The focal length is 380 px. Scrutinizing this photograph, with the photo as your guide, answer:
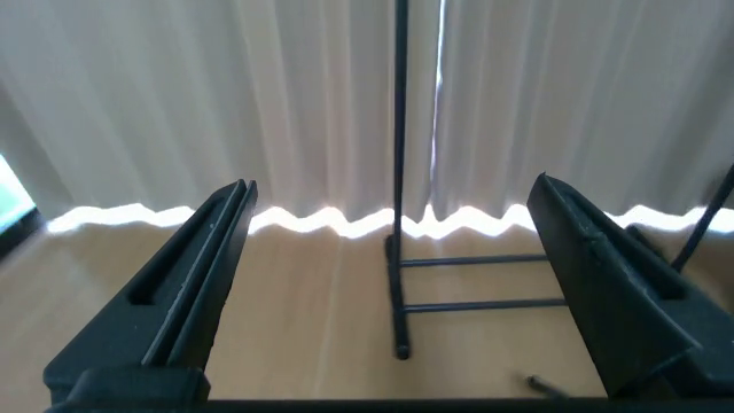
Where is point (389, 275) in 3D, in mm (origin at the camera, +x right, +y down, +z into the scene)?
(72, 186, 1001)

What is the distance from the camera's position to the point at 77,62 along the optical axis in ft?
3.34

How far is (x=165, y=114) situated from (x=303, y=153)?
411mm

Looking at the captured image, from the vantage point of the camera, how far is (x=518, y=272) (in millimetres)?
1075

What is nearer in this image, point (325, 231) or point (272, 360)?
point (272, 360)

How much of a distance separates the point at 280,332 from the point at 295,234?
1.212ft

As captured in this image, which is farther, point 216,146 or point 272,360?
point 216,146

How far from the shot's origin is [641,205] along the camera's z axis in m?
1.13

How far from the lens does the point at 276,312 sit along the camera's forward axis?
1009mm

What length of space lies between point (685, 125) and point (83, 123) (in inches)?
67.33

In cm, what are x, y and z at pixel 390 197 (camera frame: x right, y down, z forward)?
(9.2, -2.8, 122.4)

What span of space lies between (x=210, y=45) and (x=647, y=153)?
1.23 meters

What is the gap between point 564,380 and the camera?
82.0cm

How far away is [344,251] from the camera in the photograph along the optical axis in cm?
117.6

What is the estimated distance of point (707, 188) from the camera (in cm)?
107.3

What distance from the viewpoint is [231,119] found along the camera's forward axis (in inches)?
43.18

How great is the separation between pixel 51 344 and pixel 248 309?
505 mm

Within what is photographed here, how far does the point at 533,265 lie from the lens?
1094 mm

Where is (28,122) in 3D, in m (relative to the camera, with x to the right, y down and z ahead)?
(-1.027, -0.259, 1.142)

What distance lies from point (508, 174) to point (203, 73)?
3.015ft

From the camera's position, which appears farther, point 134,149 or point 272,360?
point 134,149
